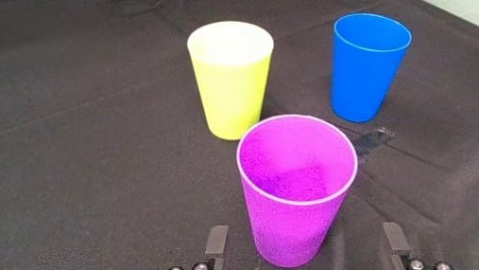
How far should the jaws open to grab the blue cup at (370, 41)? Approximately 2.1 inches.
Along whichever side is longest, how long is the blue cup at (370, 41)? Approximately 3.7 inches.
the depth at the blue cup at (370, 41)? Approximately 13.5 inches.
Which object lies further away from the lens, the purple cup at (298, 163) or the yellow-green tapered plastic cup at (230, 52)? The yellow-green tapered plastic cup.
